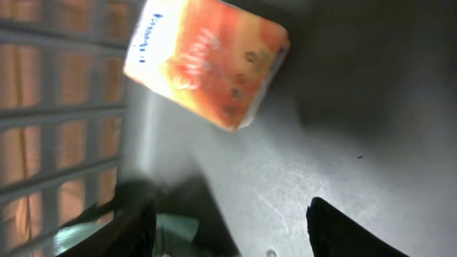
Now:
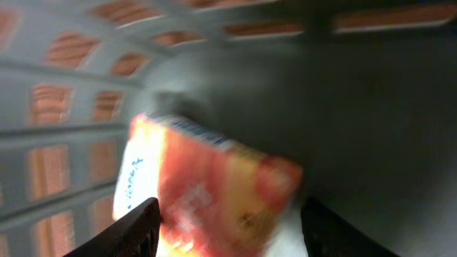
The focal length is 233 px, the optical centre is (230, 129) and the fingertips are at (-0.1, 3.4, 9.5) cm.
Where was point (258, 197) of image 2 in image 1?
[261, 41]
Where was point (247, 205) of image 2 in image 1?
[252, 46]
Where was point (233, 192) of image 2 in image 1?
[241, 38]
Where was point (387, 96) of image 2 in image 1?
out of view
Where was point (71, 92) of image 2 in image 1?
out of view
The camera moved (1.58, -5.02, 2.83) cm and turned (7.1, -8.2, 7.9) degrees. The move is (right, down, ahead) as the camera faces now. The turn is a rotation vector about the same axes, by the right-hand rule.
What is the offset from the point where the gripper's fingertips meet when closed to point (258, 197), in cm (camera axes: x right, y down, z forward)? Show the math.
In image 1: (261, 41)
Lens distortion: small
With the camera's turn undone = (261, 41) rotated by (-7.1, 8.2, -7.9) degrees = (283, 65)
Parallax in y = 65 - 197 = -132 px
Pixels from centre = 65 - 129 = -64 px
Depth = (focal length * move down - pixels from centre * move ahead) / parallax = (233 * (-5.02) - (-64) * 2.83) / (-132) = (-1169.66 - (-181.12)) / (-132) = -988.54 / (-132) = 7.5 cm
Right of the camera = (x - centre x) * depth / focal length = (258 - 230) * 7.5 / 233 = 0.9 cm
Down from the camera = (y - centre y) * depth / focal length = (197 - 129) * 7.5 / 233 = 2.2 cm
Offset = (right, down, depth) - fingertips = (0.9, 2.2, 7.5) - (-0.1, 3.4, 9.5) = (1.0, -1.2, -2.0) cm
Would the fingertips close on that exact spot? no
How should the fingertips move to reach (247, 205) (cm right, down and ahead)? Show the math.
In image 1: (252, 46)
Lens distortion: small
With the camera's turn undone = (252, 46) rotated by (-7.1, 8.2, -7.9) degrees = (275, 72)
Parallax in y = 72 - 205 = -133 px
Pixels from centre = 72 - 129 = -57 px
Depth = (focal length * move down - pixels from centre * move ahead) / parallax = (233 * (-5.02) - (-57) * 2.83) / (-133) = (-1169.66 - (-161.31)) / (-133) = -1008.35 / (-133) = 7.6 cm
Right of the camera = (x - centre x) * depth / focal length = (247 - 230) * 7.6 / 233 = 0.6 cm
Down from the camera = (y - centre y) * depth / focal length = (205 - 129) * 7.6 / 233 = 2.5 cm
Offset = (right, down, depth) - fingertips = (0.6, 2.5, 7.6) - (-0.1, 3.4, 9.5) = (0.7, -0.9, -1.9) cm
Would the fingertips close on that exact spot? maybe
